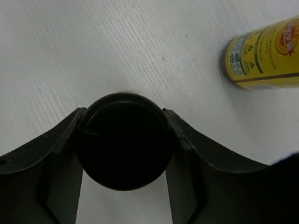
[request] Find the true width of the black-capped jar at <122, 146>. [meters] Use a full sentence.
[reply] The width across the black-capped jar at <122, 146> works out to 0.041 m.
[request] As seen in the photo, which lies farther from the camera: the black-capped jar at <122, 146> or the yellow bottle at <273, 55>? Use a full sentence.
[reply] Of the black-capped jar at <122, 146> and the yellow bottle at <273, 55>, the more distant from the viewpoint is the yellow bottle.
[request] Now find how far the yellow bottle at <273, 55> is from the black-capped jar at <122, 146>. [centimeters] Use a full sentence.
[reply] Going straight from the black-capped jar at <122, 146> to the yellow bottle at <273, 55> covers 9.4 cm.
